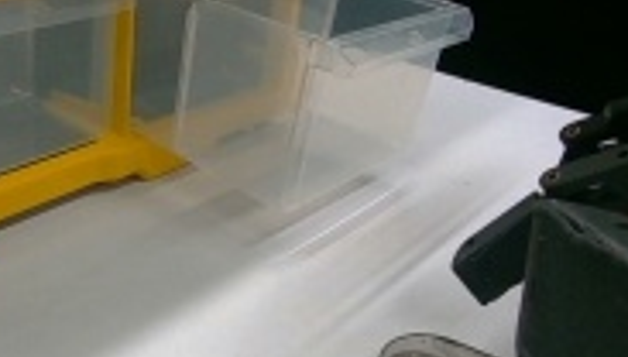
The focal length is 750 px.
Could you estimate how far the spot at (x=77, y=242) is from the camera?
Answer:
315 millimeters.
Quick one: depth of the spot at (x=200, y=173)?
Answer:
397 millimeters.
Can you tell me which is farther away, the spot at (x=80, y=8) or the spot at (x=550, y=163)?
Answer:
The spot at (x=550, y=163).
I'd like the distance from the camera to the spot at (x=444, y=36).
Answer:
344 millimeters.
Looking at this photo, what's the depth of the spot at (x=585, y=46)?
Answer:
755 millimeters.
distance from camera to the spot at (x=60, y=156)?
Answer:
332 millimeters.
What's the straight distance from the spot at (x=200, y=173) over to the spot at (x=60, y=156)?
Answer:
86 millimeters.
